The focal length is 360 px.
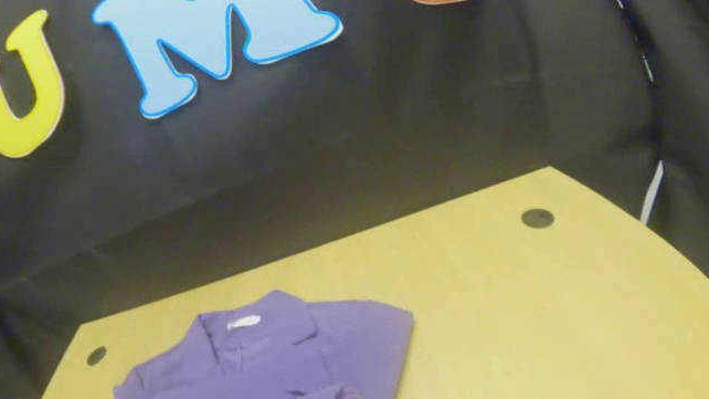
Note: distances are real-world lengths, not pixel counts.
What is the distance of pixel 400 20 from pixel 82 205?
0.68 meters

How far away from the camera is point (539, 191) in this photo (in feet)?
1.85

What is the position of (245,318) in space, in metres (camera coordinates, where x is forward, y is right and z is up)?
(0.471, -0.156, -0.196)

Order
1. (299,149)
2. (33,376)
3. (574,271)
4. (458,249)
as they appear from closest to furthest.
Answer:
(574,271) < (458,249) < (299,149) < (33,376)

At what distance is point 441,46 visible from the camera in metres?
0.52

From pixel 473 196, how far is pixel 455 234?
131 millimetres

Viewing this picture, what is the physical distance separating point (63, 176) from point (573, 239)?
0.87 meters

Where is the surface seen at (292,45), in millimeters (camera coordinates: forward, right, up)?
(477, -79, 261)

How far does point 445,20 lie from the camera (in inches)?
19.70

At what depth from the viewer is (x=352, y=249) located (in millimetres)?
586

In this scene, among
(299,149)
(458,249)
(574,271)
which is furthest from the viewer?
(299,149)

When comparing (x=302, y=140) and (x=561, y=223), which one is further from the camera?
(x=302, y=140)

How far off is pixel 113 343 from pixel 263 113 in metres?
0.56

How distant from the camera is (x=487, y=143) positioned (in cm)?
59.5

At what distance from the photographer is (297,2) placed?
0.45 metres

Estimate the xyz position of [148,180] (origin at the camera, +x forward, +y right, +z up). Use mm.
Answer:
(543, -352, 49)

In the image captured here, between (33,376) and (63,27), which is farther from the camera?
(33,376)

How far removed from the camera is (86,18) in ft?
1.34

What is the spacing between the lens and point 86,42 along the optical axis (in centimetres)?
43.0

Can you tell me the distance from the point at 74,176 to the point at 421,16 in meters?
0.69

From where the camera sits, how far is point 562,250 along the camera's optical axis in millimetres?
419

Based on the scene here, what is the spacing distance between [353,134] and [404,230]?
0.639ft

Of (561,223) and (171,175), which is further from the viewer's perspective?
(171,175)
